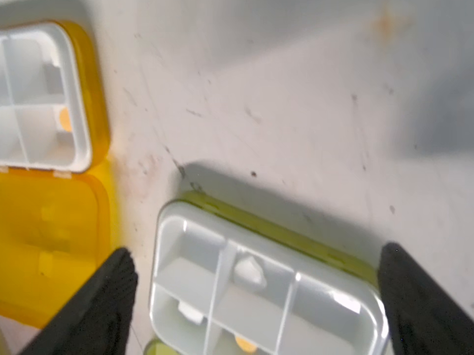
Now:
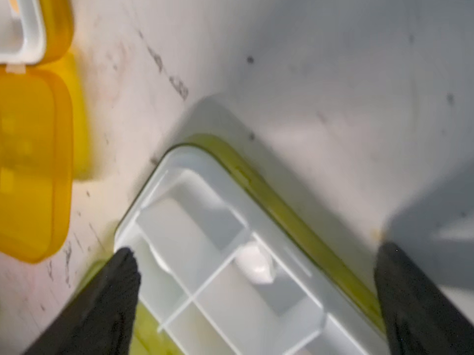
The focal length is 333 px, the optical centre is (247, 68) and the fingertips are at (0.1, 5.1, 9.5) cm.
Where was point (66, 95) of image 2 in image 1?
[103, 193]
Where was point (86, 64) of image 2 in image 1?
[120, 168]
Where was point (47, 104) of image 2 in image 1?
[87, 201]
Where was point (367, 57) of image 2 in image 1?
[336, 177]
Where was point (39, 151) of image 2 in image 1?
[76, 237]
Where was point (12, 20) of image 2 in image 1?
[57, 133]
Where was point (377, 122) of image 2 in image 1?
[346, 222]
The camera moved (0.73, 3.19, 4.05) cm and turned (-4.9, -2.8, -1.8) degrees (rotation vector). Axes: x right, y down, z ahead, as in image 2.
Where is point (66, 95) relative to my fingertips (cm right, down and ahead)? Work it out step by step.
In image 1: (103, 193)
Lens distortion: small, but non-square pixels can throw off triangulation
Depth ≈ 12.9 cm
Right of the camera = (x − centre x) × depth / focal length = (66 − 247) × 12.9 / 333 = -7.0 cm
Down from the camera = (y − centre y) × depth / focal length = (95 − 68) × 12.9 / 333 = 1.0 cm
Offset = (right, down, depth) − fingertips = (-7.0, 1.0, 12.9) − (0.1, 5.1, 9.5) = (-7.1, -4.1, 3.4) cm
Would closing now pinch that exact spot? no
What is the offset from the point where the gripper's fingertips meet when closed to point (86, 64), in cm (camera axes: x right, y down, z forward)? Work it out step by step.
In image 1: (120, 168)
Lens distortion: small, but non-square pixels can throw off triangulation
Depth ≈ 13.2 cm
Right of the camera = (x − centre x) × depth / focal length = (86 − 247) × 13.2 / 333 = -6.4 cm
Down from the camera = (y − centre y) × depth / focal length = (64 − 68) × 13.2 / 333 = -0.2 cm
Offset = (right, down, depth) − fingertips = (-6.4, -0.2, 13.2) − (0.1, 5.1, 9.5) = (-6.5, -5.3, 3.7) cm
Would closing now pinch that exact spot? no
